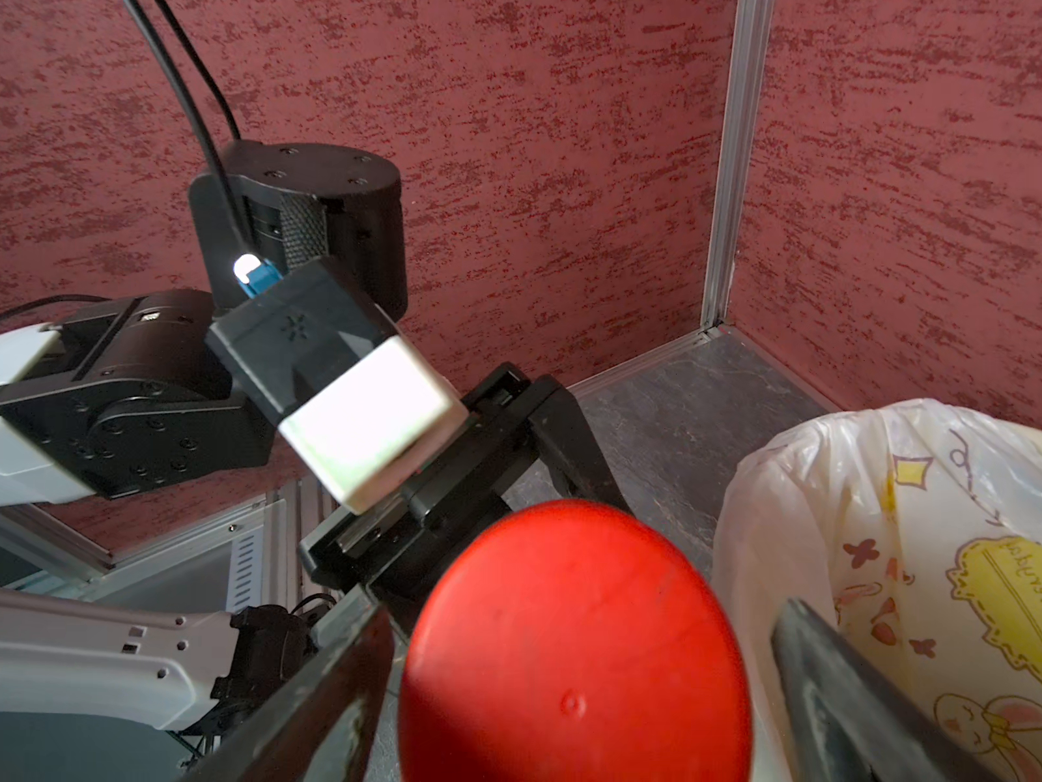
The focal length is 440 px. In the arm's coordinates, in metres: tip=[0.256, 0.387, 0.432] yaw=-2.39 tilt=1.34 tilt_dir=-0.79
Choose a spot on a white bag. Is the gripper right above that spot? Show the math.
White bag: pixel (988, 577)
Spot straight below the gripper: (582, 633)
Error right in the image ≈ 0.231 m
Error up in the image ≈ 0.098 m
Image right, in the arm's axes = (cos(yaw), sin(yaw)) = (cos(-2.39), sin(-2.39)) = (-0.731, -0.683)
Image up, in the arm's axes = (-sin(yaw), cos(yaw)) = (0.683, -0.731)
Move = error right · image right + error up · image up = 0.231 · (-0.731, -0.683) + 0.098 · (0.683, -0.731) = (-0.102, -0.229) m
New position = tip + move = (0.256, 0.387) + (-0.102, -0.229) = (0.154, 0.158) m
Distance to move = √((-0.102)² + (-0.229)²) = 0.251 m
Lined up (within 0.02 m)? 0.251 ≥ 0.02, so no
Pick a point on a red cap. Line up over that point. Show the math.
Red cap: pixel (576, 666)
Spot straight below the gripper: (582, 633)
Error right in the image ≈ 0.000 m
Error up in the image ≈ -0.009 m
Image right, in the arm's axes = (cos(yaw), sin(yaw)) = (cos(-2.39), sin(-2.39)) = (-0.731, -0.683)
Image up, in the arm's axes = (-sin(yaw), cos(yaw)) = (0.683, -0.731)
Move = error right · image right + error up · image up = 0.000 · (-0.731, -0.683) + (-0.009) · (0.683, -0.731) = (-0.006, 0.007) m
New position = tip + move = (0.256, 0.387) + (-0.006, 0.007) = (0.250, 0.394) m
Distance to move = √((-0.006)² + 0.007²) = 0.009 m
Lined up before the move (within 0.02 m)? 0.009 < 0.02, so yes
